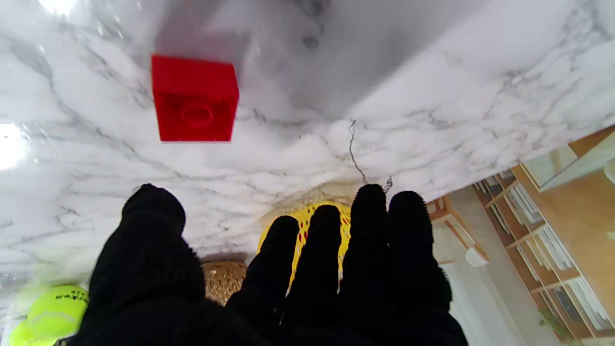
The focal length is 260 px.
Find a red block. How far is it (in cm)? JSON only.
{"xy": [195, 88], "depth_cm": 10.1}
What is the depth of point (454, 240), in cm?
72.4
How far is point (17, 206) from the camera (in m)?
0.170
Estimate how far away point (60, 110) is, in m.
0.117
